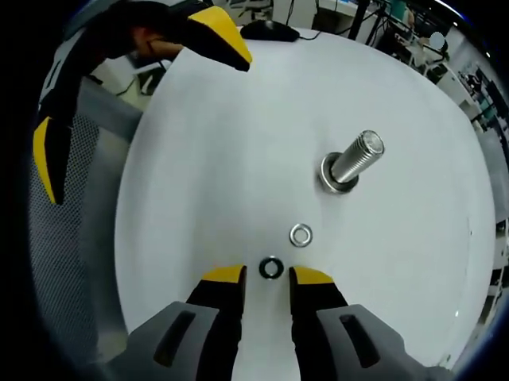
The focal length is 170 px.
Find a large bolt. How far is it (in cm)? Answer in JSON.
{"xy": [339, 168], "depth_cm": 11.3}
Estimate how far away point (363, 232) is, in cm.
13.0
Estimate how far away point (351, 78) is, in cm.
18.3
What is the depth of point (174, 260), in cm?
12.7
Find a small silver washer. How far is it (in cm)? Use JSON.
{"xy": [301, 229], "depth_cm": 13.3}
